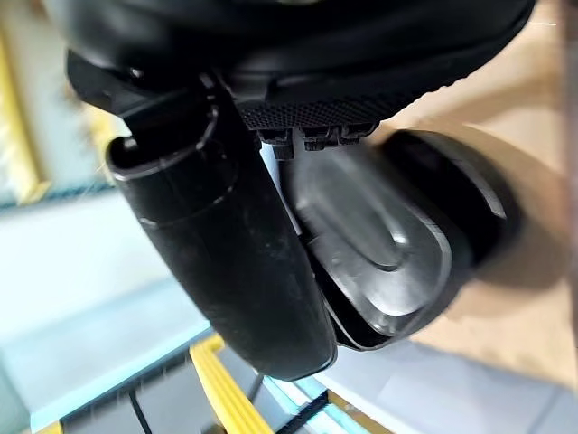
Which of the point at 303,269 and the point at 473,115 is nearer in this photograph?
the point at 303,269

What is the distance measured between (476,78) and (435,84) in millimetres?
199

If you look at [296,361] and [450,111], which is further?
[450,111]

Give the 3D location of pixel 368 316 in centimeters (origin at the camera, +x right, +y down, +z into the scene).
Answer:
(7.2, 8.1, 24.2)

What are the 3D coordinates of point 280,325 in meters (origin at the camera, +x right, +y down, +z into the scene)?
(-0.002, 0.029, 0.079)

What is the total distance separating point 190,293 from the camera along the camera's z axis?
70 mm

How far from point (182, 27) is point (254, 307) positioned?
0.203 ft

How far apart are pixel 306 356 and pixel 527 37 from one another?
25.4 cm

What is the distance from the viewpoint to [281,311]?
0.076m

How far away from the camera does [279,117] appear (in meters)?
0.074

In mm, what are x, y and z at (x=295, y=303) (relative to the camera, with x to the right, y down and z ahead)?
(2, 22, 77)

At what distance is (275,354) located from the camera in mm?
86

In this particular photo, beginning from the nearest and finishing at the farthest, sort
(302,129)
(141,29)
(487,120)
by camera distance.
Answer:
(141,29), (302,129), (487,120)

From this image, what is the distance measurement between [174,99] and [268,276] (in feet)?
0.145

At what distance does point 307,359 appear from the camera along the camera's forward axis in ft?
0.299

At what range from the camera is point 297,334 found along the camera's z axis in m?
0.083

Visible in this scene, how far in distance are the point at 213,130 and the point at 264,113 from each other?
22 mm

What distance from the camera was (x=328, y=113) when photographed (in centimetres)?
7.3

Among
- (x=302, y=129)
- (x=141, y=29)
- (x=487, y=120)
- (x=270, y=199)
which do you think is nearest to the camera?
(x=141, y=29)

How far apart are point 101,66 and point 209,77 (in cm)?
1.9

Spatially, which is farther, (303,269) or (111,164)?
(303,269)

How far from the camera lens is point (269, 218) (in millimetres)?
65

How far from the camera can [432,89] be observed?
0.066 meters
